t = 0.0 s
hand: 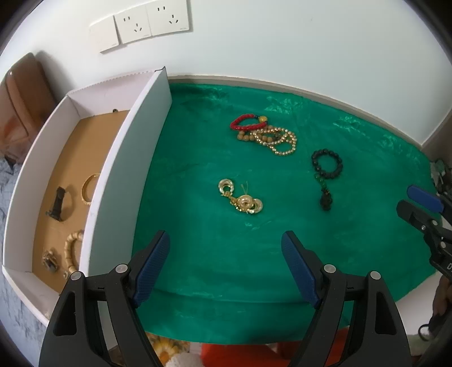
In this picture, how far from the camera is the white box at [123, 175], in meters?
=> Approximately 0.204 metres.
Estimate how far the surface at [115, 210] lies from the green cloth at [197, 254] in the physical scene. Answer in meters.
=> Approximately 0.125 metres.
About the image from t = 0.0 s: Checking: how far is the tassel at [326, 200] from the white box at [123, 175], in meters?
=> Approximately 0.317 metres.
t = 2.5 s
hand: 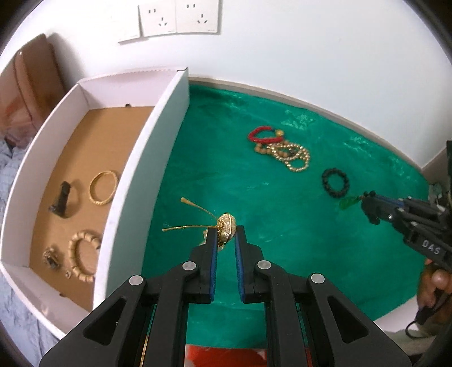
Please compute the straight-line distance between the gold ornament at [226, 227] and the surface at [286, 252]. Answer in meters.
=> Approximately 0.171 metres.
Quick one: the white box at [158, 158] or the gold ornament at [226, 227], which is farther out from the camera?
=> The white box.
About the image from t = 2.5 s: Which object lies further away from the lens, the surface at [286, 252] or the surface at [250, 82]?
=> The surface at [250, 82].
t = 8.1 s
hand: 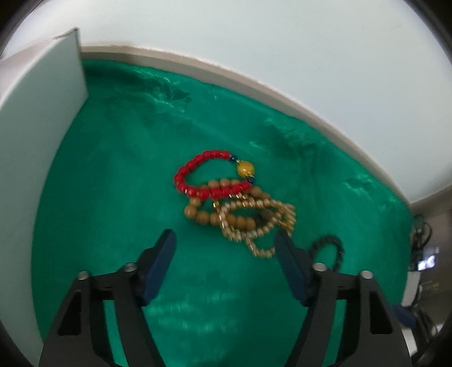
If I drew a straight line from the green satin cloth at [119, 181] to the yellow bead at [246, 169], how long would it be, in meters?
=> Approximately 0.124 metres.
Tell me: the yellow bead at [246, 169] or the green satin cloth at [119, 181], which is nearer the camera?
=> The green satin cloth.
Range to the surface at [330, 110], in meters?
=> Approximately 0.191 metres.
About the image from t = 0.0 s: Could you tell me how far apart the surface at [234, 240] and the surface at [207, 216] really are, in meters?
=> Approximately 0.053 metres.
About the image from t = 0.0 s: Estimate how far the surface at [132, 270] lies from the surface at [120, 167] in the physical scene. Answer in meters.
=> Approximately 0.166 metres.
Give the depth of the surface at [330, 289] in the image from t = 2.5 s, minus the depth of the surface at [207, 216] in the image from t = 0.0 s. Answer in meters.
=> -0.197 metres.
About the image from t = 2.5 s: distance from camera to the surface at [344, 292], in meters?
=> Approximately 0.219 metres.
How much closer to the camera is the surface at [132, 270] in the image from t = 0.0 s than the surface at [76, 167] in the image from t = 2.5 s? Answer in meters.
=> 0.202 metres.
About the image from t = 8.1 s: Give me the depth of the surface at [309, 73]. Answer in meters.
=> Approximately 0.151 metres.
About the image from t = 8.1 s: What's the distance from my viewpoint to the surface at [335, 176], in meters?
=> Approximately 0.234 metres.
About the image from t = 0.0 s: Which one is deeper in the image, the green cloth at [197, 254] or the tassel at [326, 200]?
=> The tassel.
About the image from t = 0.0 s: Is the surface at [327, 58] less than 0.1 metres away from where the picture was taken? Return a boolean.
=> False
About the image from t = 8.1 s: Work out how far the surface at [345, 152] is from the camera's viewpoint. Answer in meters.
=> Approximately 0.229 metres.
